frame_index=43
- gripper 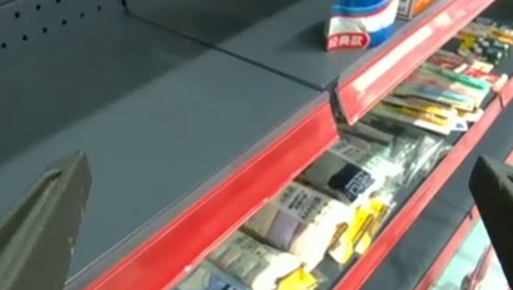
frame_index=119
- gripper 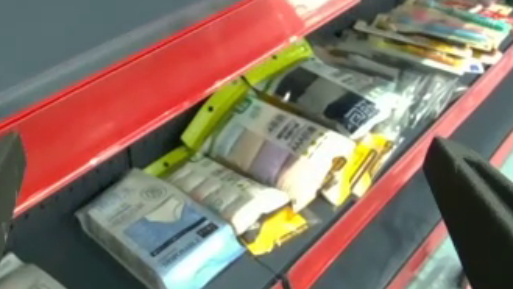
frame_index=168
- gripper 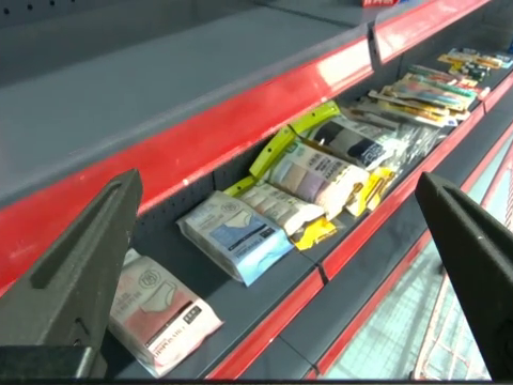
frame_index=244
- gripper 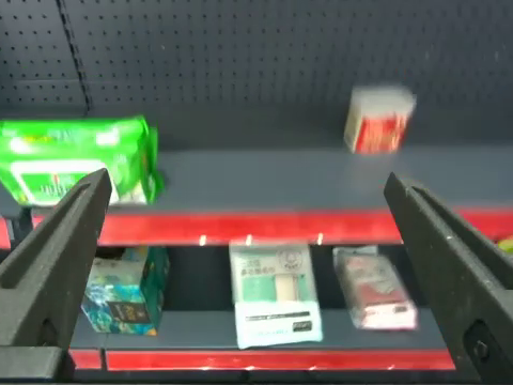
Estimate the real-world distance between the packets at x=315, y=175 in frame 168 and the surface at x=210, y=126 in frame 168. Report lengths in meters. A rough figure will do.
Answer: Around 0.52 meters.
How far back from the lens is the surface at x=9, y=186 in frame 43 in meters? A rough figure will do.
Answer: It's about 0.36 meters away.
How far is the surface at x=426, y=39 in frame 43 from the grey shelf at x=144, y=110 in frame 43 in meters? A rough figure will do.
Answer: Straight line: 0.35 meters.
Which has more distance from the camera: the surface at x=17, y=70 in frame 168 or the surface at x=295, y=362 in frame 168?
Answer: The surface at x=295, y=362 in frame 168 lies farther out.
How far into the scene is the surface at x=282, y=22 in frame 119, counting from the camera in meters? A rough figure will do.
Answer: Somewhere near 0.35 meters.
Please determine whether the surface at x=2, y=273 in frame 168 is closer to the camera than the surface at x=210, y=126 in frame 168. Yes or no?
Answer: Yes
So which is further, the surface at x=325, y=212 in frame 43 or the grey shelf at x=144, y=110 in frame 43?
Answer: The surface at x=325, y=212 in frame 43 sits farther back.
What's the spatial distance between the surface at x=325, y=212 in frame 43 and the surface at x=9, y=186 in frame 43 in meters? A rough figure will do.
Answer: About 0.55 meters.
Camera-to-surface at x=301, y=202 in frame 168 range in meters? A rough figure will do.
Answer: Approximately 0.72 meters.
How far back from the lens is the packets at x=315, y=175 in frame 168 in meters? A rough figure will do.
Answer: The camera is 0.75 meters from the packets at x=315, y=175 in frame 168.
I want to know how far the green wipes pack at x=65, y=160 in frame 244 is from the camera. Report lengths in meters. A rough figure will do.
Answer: 0.38 meters from the camera.
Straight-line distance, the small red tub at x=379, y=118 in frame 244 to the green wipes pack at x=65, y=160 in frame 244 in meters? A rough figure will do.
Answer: approx 0.42 meters
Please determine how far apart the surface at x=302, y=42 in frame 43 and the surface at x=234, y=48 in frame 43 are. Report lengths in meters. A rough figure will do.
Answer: About 0.07 meters.
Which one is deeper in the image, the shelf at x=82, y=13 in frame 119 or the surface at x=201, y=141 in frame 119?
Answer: The surface at x=201, y=141 in frame 119 lies farther out.
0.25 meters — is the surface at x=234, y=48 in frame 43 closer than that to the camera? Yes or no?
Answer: No
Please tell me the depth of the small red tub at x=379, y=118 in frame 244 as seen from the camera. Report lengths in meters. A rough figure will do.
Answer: Roughly 0.52 meters.
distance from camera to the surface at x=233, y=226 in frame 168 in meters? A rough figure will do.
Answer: The surface at x=233, y=226 in frame 168 sits about 0.67 meters away.
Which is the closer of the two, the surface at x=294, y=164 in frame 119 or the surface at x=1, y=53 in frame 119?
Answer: Looks like the surface at x=1, y=53 in frame 119.
